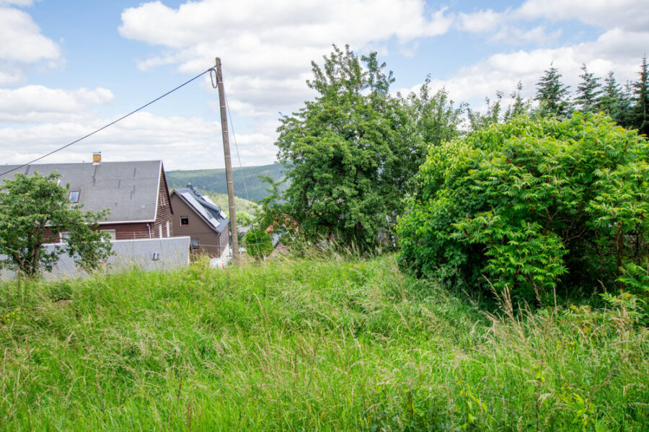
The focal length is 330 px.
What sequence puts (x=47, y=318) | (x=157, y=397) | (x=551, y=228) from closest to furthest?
(x=157, y=397)
(x=47, y=318)
(x=551, y=228)

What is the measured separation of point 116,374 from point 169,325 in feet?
3.16

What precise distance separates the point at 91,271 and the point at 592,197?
8.35 meters

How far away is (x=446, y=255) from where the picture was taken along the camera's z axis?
5.73m

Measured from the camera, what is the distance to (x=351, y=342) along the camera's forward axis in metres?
3.58

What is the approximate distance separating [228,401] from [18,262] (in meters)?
9.32

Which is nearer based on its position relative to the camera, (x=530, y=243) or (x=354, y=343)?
(x=354, y=343)

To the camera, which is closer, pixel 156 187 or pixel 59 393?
pixel 59 393

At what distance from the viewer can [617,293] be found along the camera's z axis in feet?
15.6

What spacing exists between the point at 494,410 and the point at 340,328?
7.15 feet

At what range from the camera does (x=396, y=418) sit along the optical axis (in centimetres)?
197

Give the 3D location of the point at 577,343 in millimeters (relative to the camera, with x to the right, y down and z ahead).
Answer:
(2341, 1179, 3076)

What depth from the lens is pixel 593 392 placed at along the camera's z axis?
2057 mm

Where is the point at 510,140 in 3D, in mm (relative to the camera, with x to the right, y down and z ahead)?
(2953, -1204, 5297)

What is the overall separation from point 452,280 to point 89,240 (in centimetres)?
1034

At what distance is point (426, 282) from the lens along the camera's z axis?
18.4ft

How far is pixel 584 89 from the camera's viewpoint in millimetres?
33875

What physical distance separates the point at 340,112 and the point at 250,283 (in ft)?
39.4

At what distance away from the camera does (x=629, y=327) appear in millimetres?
2818

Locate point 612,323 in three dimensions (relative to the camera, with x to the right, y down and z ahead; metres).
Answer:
(2.97, 1.11, 3.43)

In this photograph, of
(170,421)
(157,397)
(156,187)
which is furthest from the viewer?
(156,187)

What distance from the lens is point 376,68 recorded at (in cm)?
1848

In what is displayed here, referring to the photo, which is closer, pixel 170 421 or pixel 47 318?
pixel 170 421
